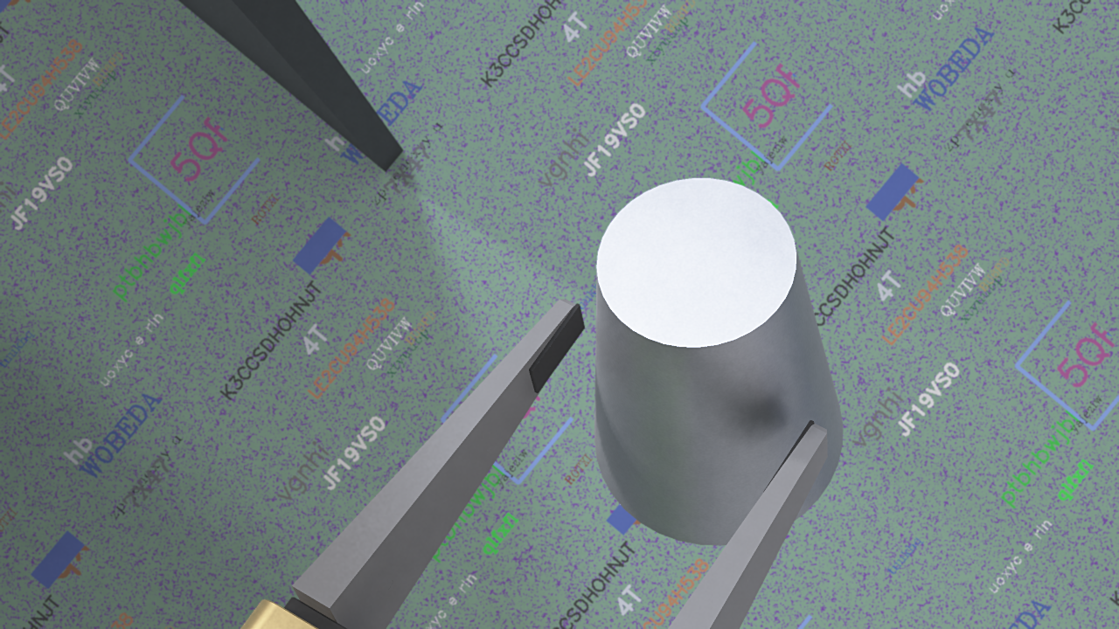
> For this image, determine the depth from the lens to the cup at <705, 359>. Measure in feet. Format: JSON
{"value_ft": 1.8}
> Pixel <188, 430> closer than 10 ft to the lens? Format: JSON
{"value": true}
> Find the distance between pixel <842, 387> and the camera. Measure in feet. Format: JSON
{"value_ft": 4.9}
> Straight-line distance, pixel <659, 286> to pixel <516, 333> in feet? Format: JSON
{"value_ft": 3.1}
